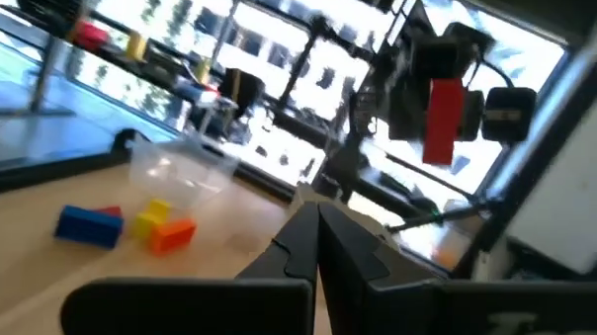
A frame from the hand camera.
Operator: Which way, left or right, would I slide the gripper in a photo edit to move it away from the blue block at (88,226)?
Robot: right
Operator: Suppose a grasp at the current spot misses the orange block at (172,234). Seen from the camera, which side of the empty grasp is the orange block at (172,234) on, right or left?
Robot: left
